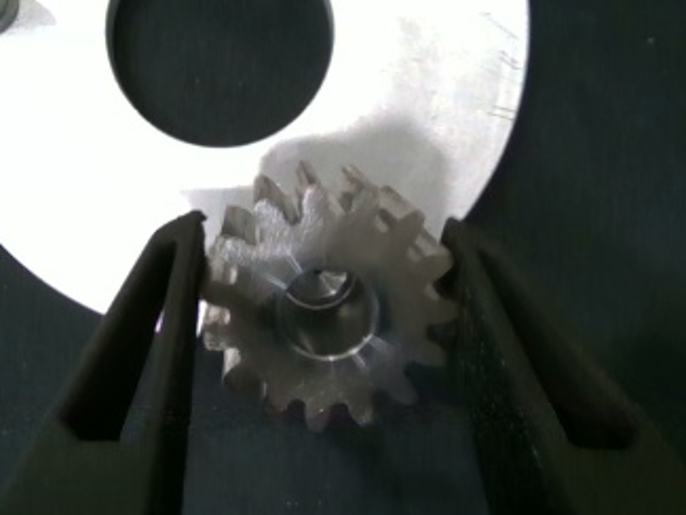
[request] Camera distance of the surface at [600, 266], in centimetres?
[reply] 17.4 centimetres
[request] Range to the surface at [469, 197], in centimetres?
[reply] 16.3 centimetres
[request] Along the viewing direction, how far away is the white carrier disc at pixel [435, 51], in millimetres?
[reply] 160 millimetres
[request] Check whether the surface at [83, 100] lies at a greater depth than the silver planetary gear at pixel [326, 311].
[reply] Yes
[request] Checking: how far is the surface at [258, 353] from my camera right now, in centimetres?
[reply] 11.0 centimetres
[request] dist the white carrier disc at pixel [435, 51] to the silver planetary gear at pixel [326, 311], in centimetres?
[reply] 7.7 centimetres
